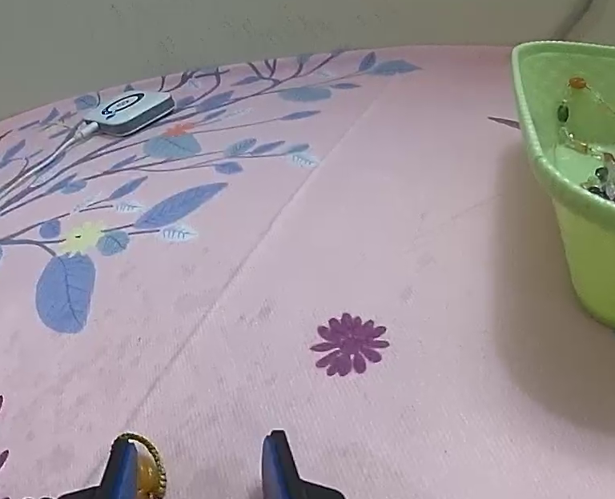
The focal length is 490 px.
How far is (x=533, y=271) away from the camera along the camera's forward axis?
174 millimetres

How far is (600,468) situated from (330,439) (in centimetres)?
8.2

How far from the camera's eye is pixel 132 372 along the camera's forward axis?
17.1 cm

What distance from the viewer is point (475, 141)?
0.862 feet

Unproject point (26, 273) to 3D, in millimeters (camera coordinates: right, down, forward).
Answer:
(-158, 10, 246)

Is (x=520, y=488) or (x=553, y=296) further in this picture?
(x=553, y=296)

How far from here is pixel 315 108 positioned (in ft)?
1.12

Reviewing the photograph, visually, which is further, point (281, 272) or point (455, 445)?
point (281, 272)

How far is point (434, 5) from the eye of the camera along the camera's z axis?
14.33 inches

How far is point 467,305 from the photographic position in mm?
167

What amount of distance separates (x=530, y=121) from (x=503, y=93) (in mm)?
190

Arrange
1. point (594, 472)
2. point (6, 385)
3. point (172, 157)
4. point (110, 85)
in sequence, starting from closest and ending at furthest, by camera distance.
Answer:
point (594, 472), point (6, 385), point (172, 157), point (110, 85)

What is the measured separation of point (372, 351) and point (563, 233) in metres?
0.07

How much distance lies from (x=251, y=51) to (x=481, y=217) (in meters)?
0.33

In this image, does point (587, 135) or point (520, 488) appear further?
point (587, 135)

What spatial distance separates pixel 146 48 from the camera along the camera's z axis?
47.6 centimetres

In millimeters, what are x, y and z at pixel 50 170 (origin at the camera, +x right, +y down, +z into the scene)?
(-212, -73, 372)

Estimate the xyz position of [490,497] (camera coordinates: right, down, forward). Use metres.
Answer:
(0.051, 0.061, 0.111)

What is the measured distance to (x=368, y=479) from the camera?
0.404 feet

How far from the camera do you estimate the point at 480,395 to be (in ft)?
0.45

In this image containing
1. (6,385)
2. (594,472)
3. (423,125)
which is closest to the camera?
(594,472)

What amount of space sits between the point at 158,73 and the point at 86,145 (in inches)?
5.73

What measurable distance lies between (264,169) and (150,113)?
0.569ft
